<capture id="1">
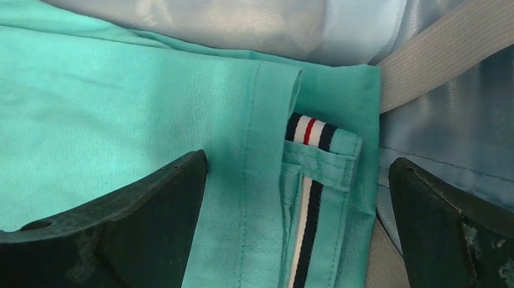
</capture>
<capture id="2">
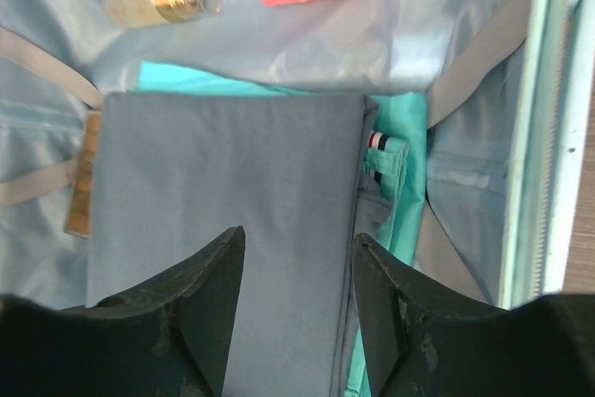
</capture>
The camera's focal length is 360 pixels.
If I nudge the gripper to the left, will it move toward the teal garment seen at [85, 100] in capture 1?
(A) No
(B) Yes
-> (B) Yes
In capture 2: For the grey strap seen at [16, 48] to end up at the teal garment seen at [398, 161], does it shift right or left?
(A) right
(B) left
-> (A) right
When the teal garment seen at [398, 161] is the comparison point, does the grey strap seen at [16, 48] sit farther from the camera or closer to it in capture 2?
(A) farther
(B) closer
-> (A) farther
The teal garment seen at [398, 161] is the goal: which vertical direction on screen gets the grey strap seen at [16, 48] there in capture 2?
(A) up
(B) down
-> (B) down
